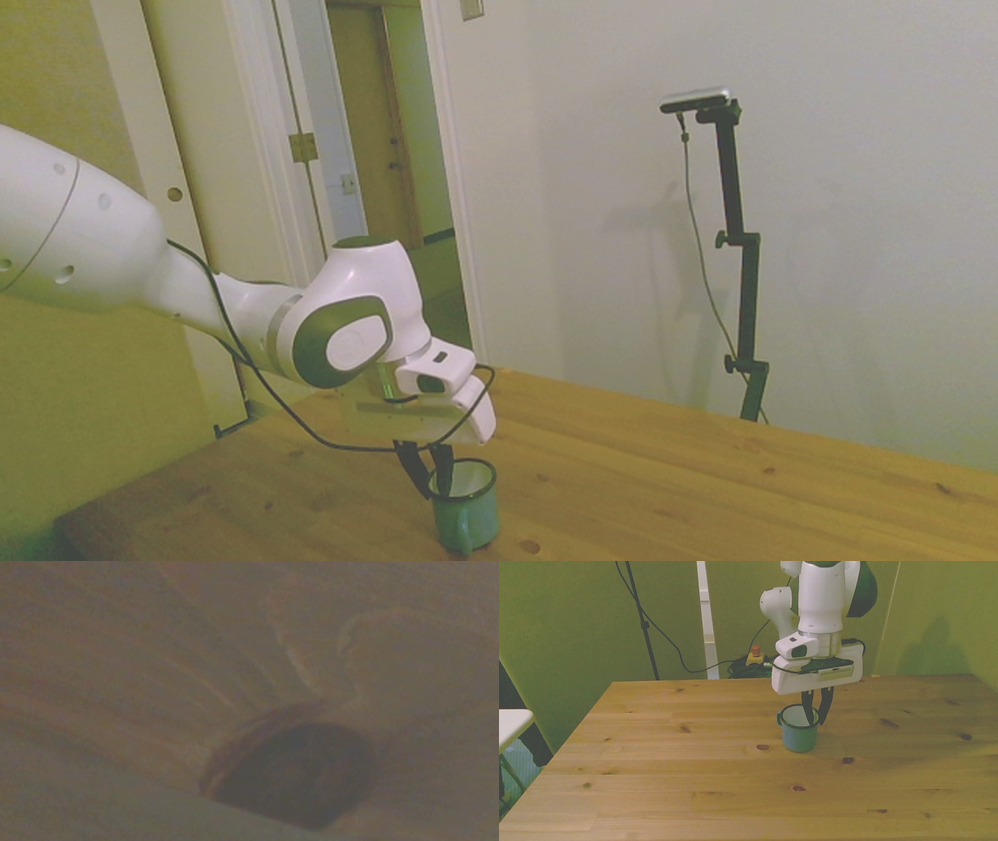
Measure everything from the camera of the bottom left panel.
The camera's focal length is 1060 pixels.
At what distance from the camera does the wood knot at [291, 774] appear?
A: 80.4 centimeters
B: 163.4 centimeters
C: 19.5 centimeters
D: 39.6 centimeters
C: 19.5 centimeters
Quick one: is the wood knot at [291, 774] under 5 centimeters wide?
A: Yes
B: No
A: Yes
